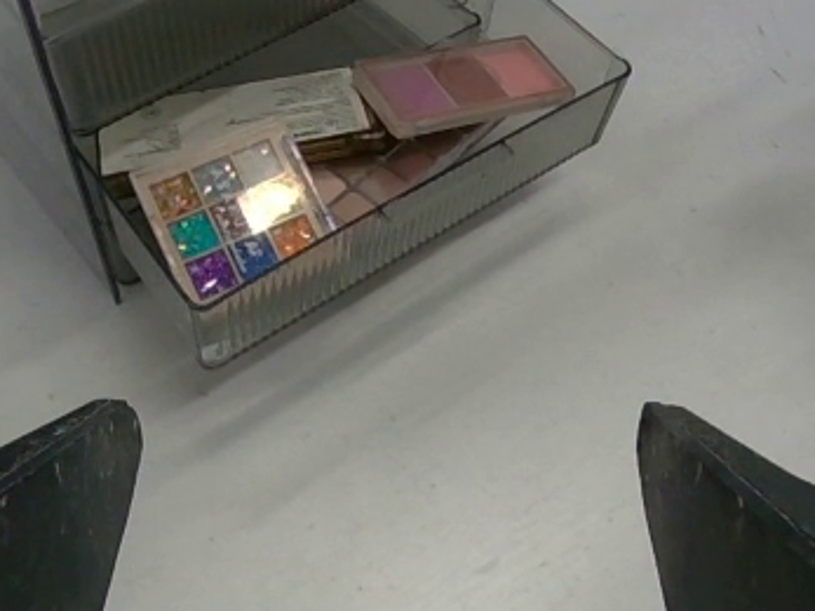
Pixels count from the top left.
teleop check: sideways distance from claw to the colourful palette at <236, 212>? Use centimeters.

Close to 7.4 cm left.

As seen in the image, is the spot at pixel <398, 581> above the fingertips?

No.

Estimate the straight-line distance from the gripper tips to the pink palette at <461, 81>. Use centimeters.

My estimate: 32.4 cm.

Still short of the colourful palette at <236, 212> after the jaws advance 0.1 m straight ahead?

yes

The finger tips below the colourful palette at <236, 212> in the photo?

Yes.

